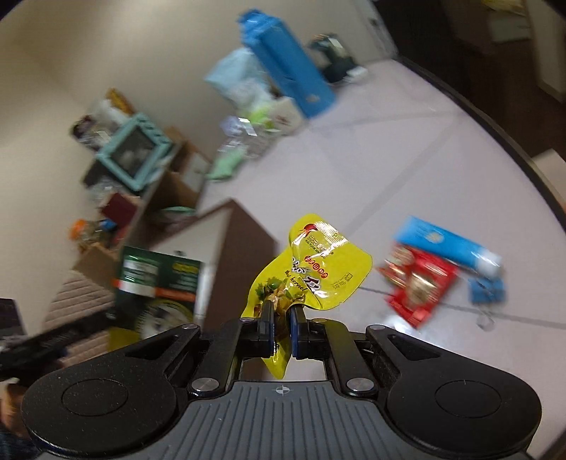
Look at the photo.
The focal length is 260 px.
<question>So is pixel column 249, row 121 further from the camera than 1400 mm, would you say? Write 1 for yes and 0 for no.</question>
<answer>0</answer>
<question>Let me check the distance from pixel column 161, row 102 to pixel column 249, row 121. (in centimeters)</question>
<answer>approximately 91.3 cm</answer>
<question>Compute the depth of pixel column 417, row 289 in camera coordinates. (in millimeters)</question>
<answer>approximately 267 mm</answer>
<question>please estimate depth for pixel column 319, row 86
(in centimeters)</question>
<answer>approximately 62.8 cm</answer>
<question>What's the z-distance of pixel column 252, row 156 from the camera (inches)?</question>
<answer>approximately 28.0 in</answer>
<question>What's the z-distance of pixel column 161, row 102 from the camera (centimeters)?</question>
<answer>approximately 126.0 cm</answer>
